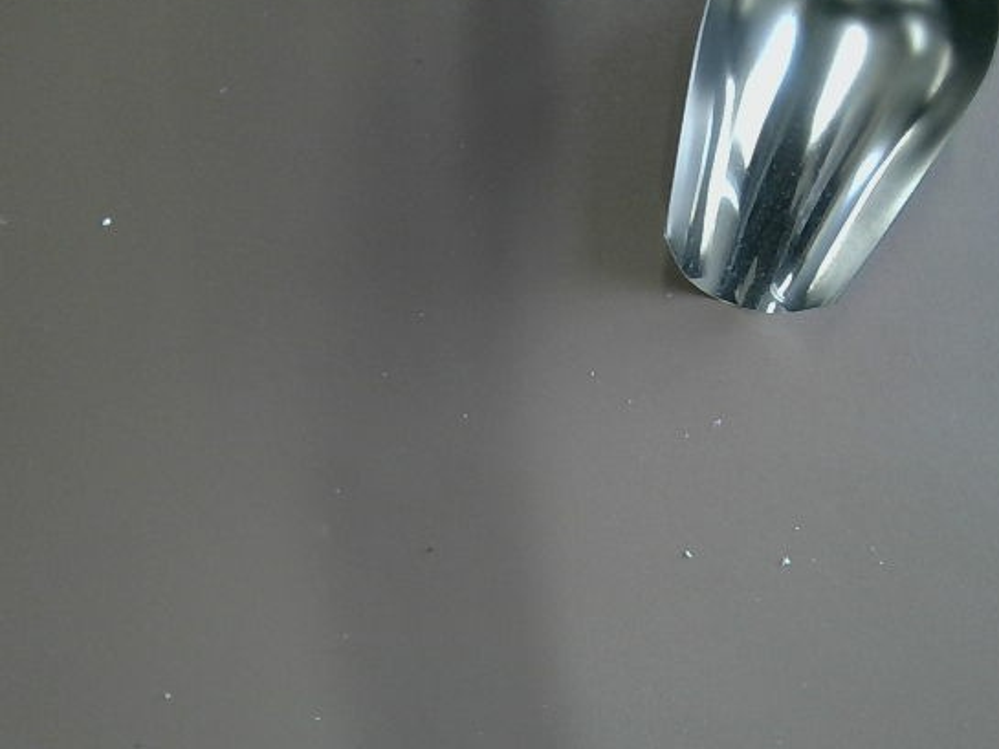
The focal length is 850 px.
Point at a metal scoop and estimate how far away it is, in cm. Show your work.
Pixel: (829, 92)
Opposite edges: (684, 116), (933, 158)
Size in pixels = √((933 − 684)² + (158 − 116)²) = 253 px
Actual size ≈ 8.9 cm
Depth = focal length × actual size ÷ size in pixels = 850 × 8.9 ÷ 253 = 29.9 cm
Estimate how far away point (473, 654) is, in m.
0.36
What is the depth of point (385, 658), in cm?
35.8
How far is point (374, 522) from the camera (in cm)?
35.1
